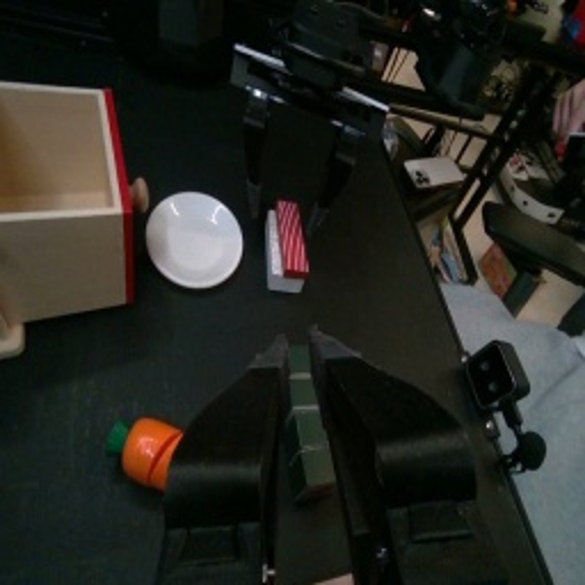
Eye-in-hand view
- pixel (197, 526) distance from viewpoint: 0.069 m
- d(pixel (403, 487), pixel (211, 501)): 0.038 m
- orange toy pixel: (149, 449)
